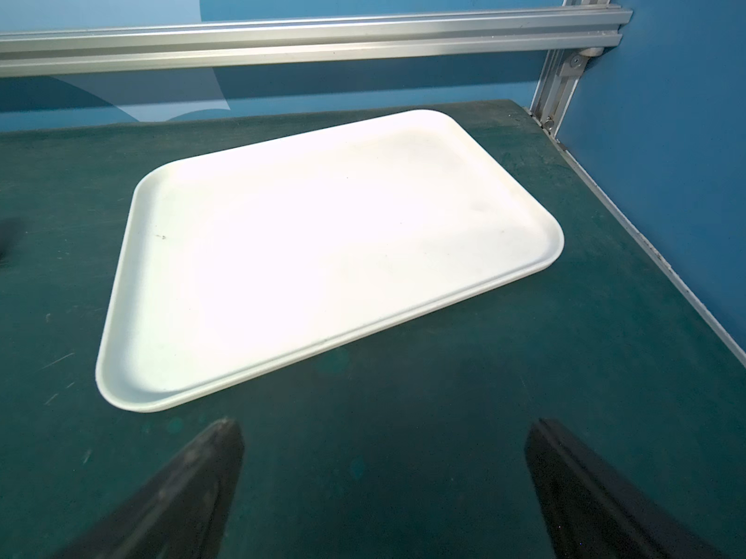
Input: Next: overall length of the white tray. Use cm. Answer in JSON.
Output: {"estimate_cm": 33.0}
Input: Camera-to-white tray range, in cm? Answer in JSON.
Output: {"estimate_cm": 25.8}
